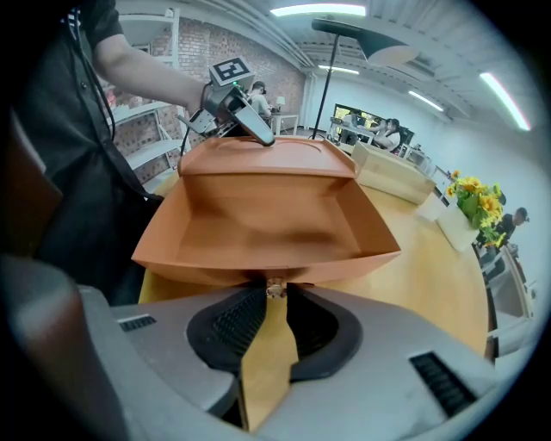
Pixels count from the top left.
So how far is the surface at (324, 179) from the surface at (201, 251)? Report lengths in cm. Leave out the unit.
19.2
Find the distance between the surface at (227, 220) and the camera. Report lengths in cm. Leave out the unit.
17.0
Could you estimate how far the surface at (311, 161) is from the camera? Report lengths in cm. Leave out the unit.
16.9
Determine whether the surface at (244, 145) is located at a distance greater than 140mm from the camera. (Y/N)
Y.
